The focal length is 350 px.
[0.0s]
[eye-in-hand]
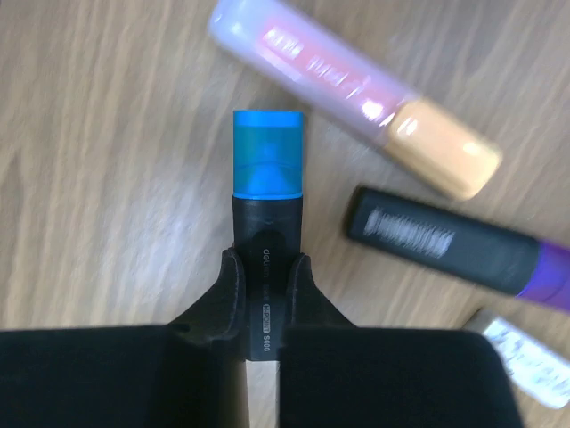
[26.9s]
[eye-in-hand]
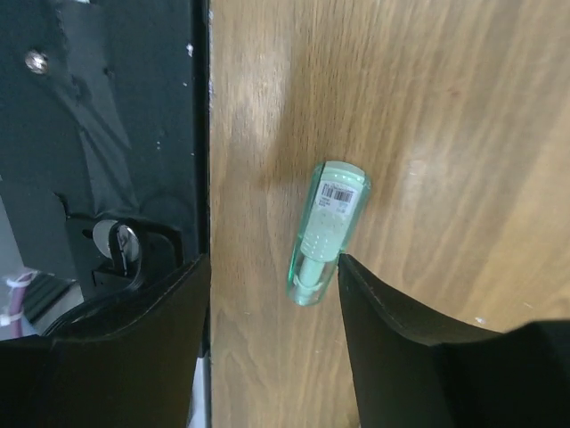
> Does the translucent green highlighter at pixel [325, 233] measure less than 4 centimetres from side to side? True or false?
true
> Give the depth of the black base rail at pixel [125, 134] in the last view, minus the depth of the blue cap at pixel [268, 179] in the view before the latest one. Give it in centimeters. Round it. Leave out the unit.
5
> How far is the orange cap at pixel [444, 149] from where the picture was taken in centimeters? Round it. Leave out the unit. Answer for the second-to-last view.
12
